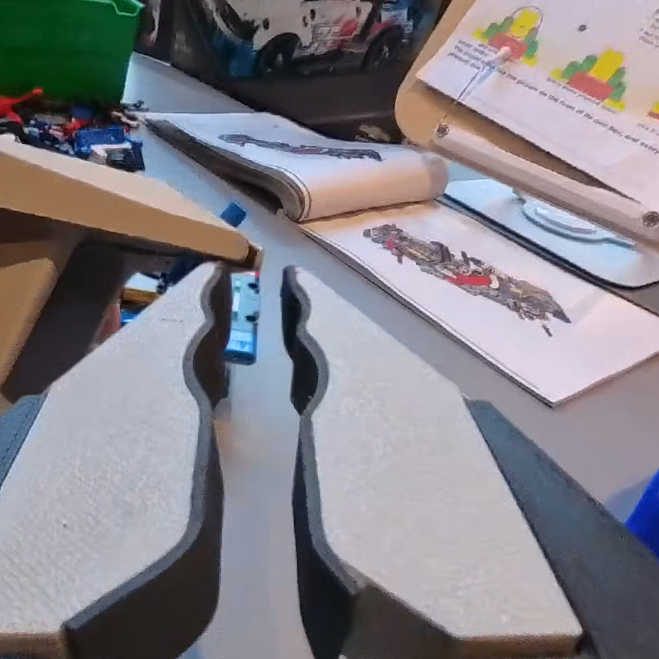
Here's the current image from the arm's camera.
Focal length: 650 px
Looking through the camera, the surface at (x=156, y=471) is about 0.080 m away.
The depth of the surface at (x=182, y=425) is 0.089 m.
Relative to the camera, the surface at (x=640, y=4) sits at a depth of 0.569 m.
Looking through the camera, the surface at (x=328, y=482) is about 0.082 m away.
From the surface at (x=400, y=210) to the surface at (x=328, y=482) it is 0.548 m.
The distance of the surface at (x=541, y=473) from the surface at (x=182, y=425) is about 0.048 m.
